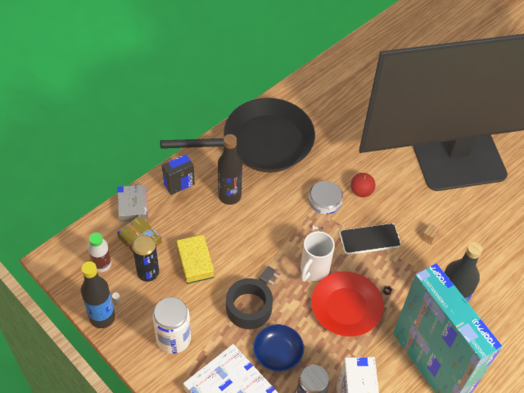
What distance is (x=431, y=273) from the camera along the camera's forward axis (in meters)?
1.736

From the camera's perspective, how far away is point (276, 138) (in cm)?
227.1

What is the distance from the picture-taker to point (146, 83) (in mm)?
3325

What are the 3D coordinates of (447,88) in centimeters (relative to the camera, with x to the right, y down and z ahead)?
(43.1, -25.2, 197.8)

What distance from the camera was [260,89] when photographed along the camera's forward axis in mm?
3329

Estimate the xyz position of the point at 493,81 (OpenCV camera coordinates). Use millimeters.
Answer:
(541, -269, 1992)

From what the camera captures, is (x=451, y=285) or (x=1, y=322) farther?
(x=1, y=322)

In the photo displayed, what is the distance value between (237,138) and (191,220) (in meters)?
0.281

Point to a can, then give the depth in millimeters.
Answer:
(325, 197), 2133 millimeters

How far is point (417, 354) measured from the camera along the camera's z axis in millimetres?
1895

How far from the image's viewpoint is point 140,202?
83.26 inches

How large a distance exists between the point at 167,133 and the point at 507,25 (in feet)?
4.246

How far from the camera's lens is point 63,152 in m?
3.125

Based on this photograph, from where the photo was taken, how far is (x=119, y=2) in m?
3.572

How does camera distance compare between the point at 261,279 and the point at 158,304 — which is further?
the point at 261,279

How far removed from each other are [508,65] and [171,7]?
1931mm

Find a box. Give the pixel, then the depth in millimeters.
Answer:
[133,202], 2114 millimeters

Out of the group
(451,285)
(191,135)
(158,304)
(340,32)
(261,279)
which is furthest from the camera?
(340,32)

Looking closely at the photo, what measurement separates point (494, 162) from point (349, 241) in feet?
1.550
